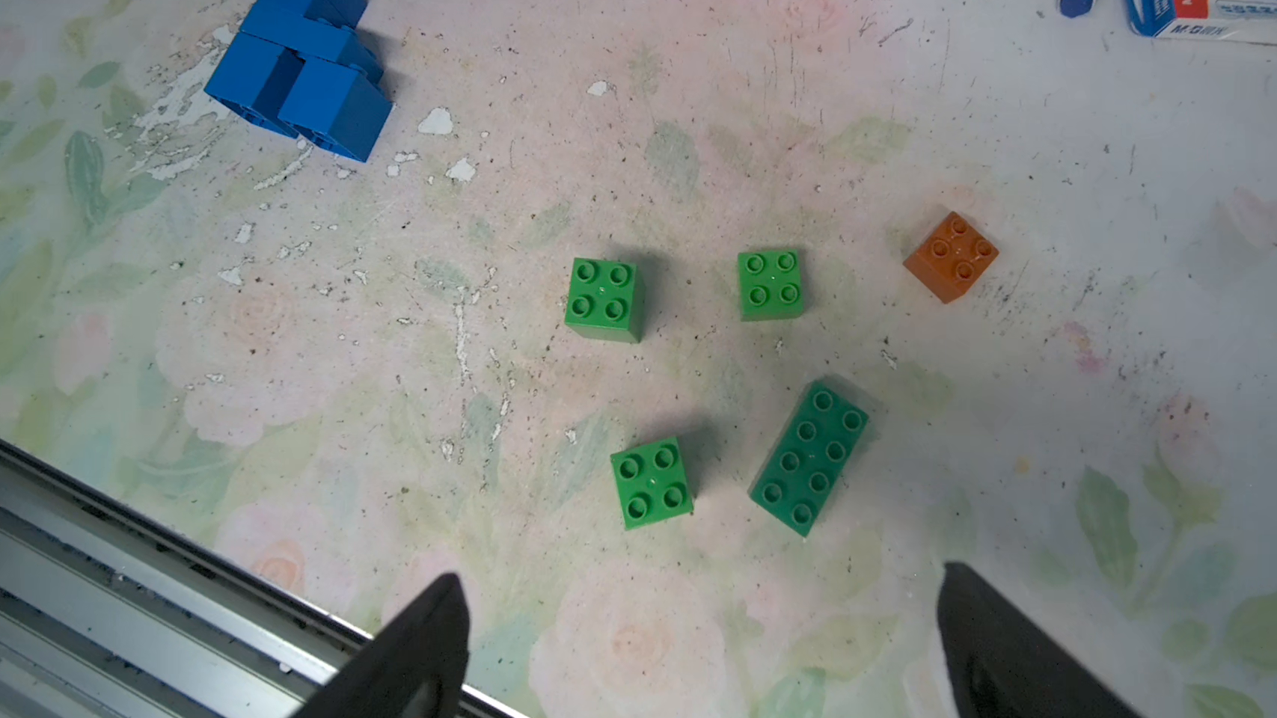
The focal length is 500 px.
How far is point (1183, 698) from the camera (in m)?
0.235
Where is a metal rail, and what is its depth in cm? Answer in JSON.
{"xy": [119, 573], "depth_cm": 26.2}
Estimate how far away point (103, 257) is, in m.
0.299
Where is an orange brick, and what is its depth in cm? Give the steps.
Pixel: (951, 256)
Endpoints: (928, 236), (975, 281)
Size in pixels = √((975 - 928)² + (281 - 236)²) = 65 px
Physical size ≈ 3.2 cm
Depth = focal length × physical size / size in pixels = 500 × 3.2 / 65 = 24.6 cm
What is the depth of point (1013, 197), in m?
0.289
